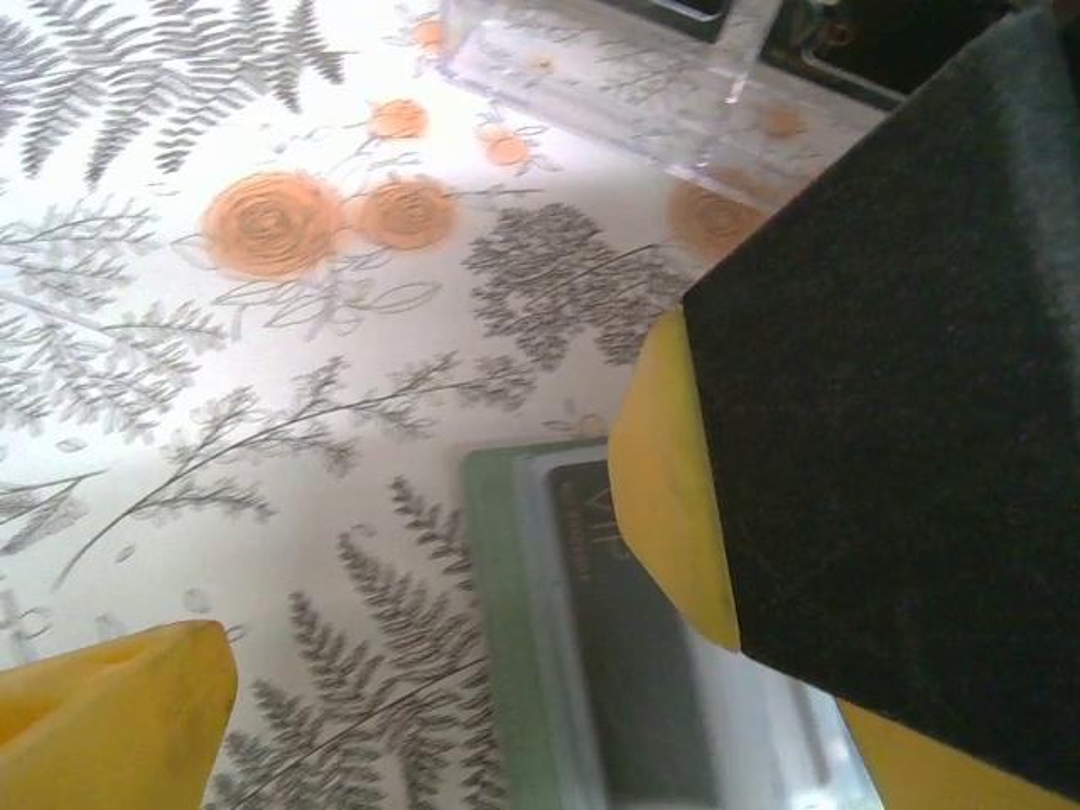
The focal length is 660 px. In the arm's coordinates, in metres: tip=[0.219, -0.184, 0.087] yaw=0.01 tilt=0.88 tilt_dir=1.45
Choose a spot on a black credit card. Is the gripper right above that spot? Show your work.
Black credit card: pixel (638, 675)
Going straight down, the gripper lands at: (516, 667)
Offset right in the image ~ 0.029 m
Offset up in the image ~ -0.002 m
Image right, in the arm's axes = (cos(yaw), sin(yaw)) = (cos(0.01), sin(0.01)) = (1.000, 0.010)
Image up, in the arm's axes = (-sin(yaw), cos(yaw)) = (-0.010, 1.000)
Move = offset right * image right + offset up * image up = 0.029 * (1.000, 0.010) + (-0.002) * (-0.010, 1.000) = (0.029, -0.002) m
Target = tip + move = (0.219, -0.184) + (0.029, -0.002) = (0.248, -0.186) m
Distance to move = sqrt(0.029**2 + (-0.002)**2) = 0.029 m
Lined up (within 0.02 m)? 0.029 >= 0.02, so no
